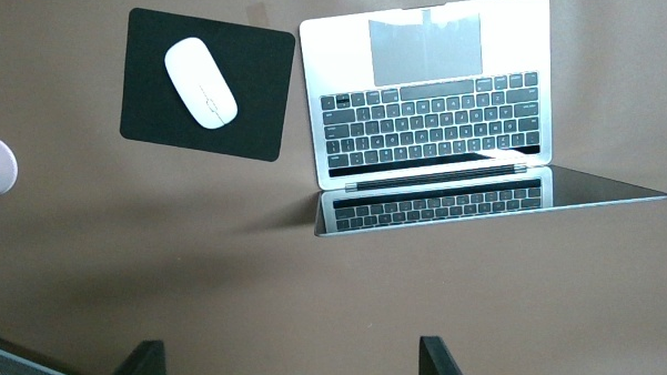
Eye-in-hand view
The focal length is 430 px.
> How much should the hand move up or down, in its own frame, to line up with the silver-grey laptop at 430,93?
Up by 14.4 cm
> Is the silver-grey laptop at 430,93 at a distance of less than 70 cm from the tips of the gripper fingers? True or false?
True
